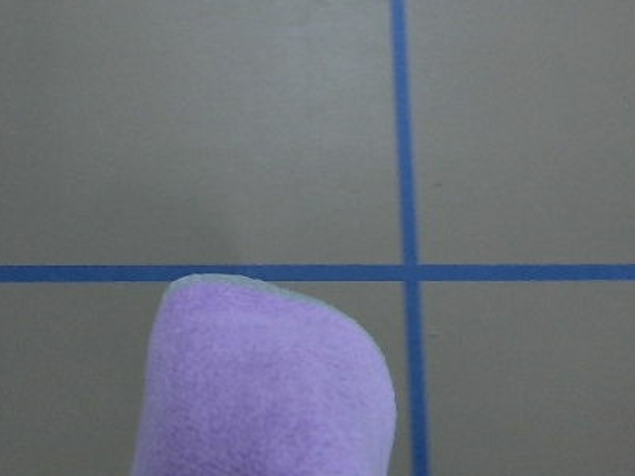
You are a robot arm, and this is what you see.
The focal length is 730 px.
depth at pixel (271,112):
0.46 m
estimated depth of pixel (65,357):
0.41 m
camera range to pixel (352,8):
0.49 m
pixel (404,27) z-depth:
0.49 m
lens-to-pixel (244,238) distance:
0.44 m
